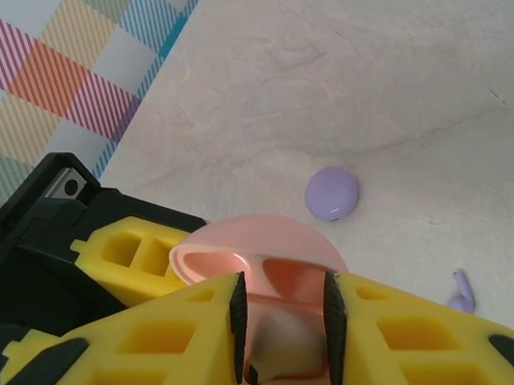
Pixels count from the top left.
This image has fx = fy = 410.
Give me the width of the round purple disc, please. In mm, please. Roughly is fine. Don't use digits.
Answer: Forty-seven millimetres.
Please identify which of the round purple disc and the purple earbud @ column 463, row 302 is nearest the camera.
Answer: The purple earbud.
